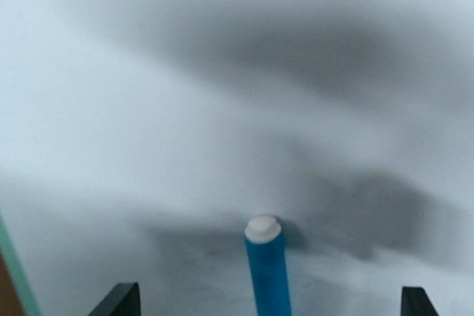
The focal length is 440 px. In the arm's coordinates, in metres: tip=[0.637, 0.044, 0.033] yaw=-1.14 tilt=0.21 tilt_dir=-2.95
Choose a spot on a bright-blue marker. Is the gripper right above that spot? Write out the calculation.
Bright-blue marker: pixel (271, 311)
Where the gripper would land: (279, 262)
Error right in the picture ≈ -0.005 m
Error up in the picture ≈ -0.024 m
Picture right, in the arm's axes = (cos(yaw), sin(yaw)) = (cos(-1.14), sin(-1.14)) = (0.418, -0.909)
Picture up, in the arm's axes = (-sin(yaw), cos(yaw)) = (0.909, 0.418)
Move = error right × picture right + error up × picture up = -0.005 × (0.418, -0.909) + (-0.024) × (0.909, 0.418) = (-0.024, -0.005) m
Goal = tip + move = (0.637, 0.044) + (-0.024, -0.005) = (0.613, 0.039) m
Distance to move = √((-0.024)² + (-0.005)²) = 0.025 m
Lined up (within 0.02 m)? 0.025 ≥ 0.02, so no
